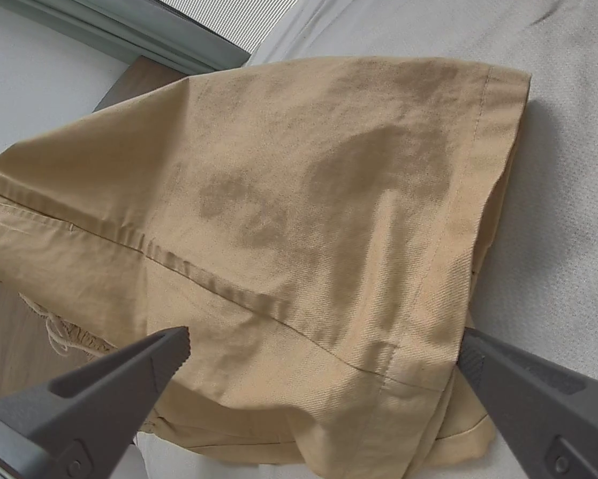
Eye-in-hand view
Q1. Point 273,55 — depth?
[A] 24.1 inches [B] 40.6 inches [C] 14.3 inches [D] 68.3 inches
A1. A

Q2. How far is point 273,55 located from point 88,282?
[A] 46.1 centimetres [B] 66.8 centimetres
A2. B

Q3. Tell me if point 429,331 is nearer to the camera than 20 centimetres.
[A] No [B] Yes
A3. B

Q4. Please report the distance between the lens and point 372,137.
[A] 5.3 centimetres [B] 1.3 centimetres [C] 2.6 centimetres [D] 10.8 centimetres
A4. D

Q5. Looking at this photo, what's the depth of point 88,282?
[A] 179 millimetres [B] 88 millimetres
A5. A

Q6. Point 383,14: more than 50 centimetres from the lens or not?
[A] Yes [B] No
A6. B

